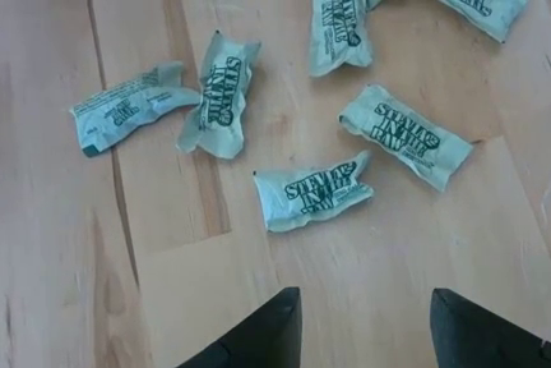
Prompt: depth from camera for the printed sachet
I need it in centimeters.
Response: 17.3 cm

Prompt: Based on the hand-eye camera, up or down to aim at the printed sachet?
Response: up

Prompt: Left or right of the claw is the printed sachet?
Response: left

